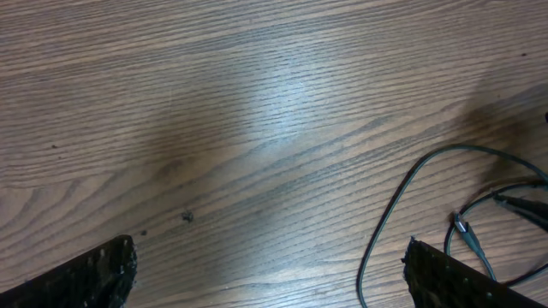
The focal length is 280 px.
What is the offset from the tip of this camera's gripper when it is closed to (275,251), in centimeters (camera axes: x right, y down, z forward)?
(0.1, 5.5, 15.8)

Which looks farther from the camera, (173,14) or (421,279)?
(173,14)

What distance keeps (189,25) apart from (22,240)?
8.92 inches

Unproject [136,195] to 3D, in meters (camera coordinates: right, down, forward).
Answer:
(-0.117, 0.035, 0.235)

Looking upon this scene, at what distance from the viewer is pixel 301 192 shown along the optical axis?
250 mm

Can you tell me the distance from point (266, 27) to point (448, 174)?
0.703 feet

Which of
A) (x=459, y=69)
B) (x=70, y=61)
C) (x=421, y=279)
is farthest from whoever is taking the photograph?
(x=459, y=69)

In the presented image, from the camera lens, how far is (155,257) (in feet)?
0.797

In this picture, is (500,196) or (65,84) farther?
(500,196)

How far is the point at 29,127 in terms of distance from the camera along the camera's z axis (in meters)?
0.221

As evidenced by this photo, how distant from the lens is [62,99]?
8.70 inches

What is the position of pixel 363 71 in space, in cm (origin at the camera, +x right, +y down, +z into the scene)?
(7.7, -7.3, 24.3)

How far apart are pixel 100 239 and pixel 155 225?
0.048m

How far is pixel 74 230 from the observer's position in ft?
0.765

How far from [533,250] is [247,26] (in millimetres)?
356

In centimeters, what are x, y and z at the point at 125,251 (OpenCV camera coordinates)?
(-4.8, 3.1, 8.9)

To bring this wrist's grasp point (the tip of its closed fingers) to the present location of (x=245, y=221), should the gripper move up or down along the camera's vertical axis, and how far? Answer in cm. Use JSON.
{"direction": "down", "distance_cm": 2.6}

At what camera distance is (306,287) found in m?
0.261

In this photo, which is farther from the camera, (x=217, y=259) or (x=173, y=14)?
(x=217, y=259)

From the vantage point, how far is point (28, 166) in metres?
0.224

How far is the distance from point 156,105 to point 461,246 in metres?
0.314

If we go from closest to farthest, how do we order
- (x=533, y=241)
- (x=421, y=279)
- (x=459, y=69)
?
1. (x=421, y=279)
2. (x=459, y=69)
3. (x=533, y=241)

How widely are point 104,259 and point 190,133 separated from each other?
0.540 ft

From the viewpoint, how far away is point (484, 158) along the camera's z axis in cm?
26.4

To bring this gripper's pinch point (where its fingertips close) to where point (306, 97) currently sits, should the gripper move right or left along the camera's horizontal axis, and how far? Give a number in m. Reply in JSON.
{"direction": "right", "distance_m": 0.028}

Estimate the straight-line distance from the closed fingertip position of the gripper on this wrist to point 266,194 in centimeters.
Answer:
15.1

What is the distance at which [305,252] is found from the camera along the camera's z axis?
257mm
